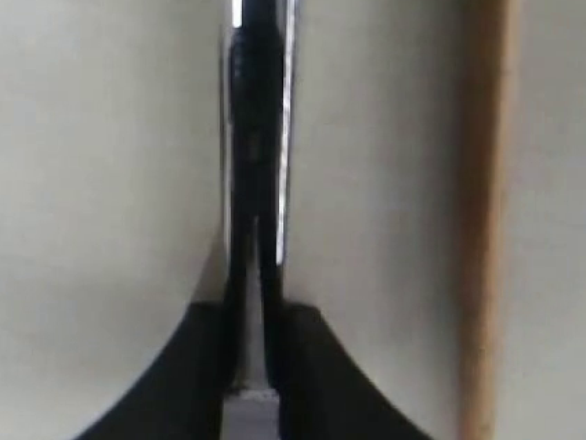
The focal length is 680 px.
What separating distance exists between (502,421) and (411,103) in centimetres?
7.1

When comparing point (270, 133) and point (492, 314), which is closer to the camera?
point (270, 133)

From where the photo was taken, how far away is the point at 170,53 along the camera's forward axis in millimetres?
95

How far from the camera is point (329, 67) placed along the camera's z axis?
0.324ft

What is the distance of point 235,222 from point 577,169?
0.178ft

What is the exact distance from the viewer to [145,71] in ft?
0.316

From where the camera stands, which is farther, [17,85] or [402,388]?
[402,388]

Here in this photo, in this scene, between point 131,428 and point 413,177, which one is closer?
point 131,428

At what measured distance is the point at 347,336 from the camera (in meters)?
0.126

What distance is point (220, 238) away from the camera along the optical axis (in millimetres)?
112

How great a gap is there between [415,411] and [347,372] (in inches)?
1.90

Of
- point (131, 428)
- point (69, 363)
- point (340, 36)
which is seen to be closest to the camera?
point (131, 428)

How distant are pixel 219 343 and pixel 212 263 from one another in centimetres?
1.8

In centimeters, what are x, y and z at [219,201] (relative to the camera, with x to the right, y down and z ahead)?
(-1.2, -0.3, 10.9)

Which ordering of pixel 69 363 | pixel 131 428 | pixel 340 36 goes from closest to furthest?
1. pixel 131 428
2. pixel 340 36
3. pixel 69 363

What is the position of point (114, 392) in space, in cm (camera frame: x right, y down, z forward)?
(-3.4, 3.2, 12.8)

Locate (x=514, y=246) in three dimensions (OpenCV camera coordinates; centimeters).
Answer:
(3.7, 0.4, 11.9)

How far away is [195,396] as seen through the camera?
0.085 metres

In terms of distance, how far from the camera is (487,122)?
0.106m

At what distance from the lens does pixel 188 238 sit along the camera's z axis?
112 millimetres

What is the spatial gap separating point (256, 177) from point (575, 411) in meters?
0.082

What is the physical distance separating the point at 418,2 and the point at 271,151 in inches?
1.16

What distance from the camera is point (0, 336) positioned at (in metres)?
0.119
